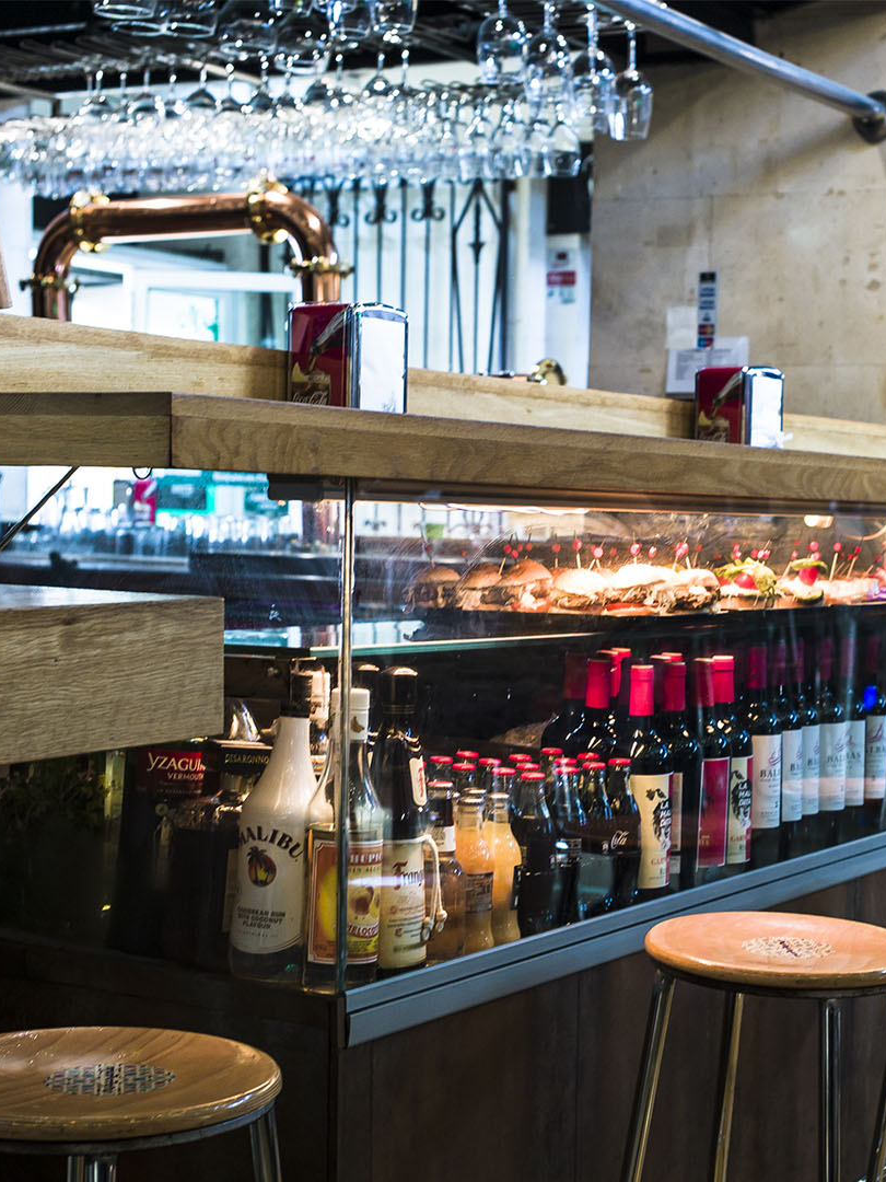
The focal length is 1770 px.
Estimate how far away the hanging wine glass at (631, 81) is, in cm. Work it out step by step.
Endpoints: (634, 24), (617, 140)
Actual size ≈ 25.3 cm
Size in the image = √((634 − 617)² + (140 − 24)²) = 117 px
Depth = focal length × actual size ÷ size in the image = 1770 × 25.3 ÷ 117 = 382.7 cm
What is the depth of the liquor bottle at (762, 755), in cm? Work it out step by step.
Endpoints: (755, 643), (769, 863)
Actual size ≈ 33.6 cm
Size in the image = √((769 − 755)² + (863 − 643)²) = 220 px
Depth = focal length × actual size ÷ size in the image = 1770 × 33.6 ÷ 220 = 270.3 cm
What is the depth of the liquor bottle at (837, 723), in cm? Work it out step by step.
Endpoints: (839, 637), (839, 840)
Actual size ≈ 32.7 cm
Size in the image = 840 − 637 = 203 px
Depth = focal length × actual size ÷ size in the image = 1770 × 32.7 ÷ 203 = 285.1 cm
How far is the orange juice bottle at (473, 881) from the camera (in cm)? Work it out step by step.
Endpoints: (469, 788), (480, 950)
Actual size ≈ 19.0 cm
Size in the image = √((480 − 469)² + (950 − 788)²) = 162 px
Depth = focal length × actual size ÷ size in the image = 1770 × 19.0 ÷ 162 = 207.6 cm
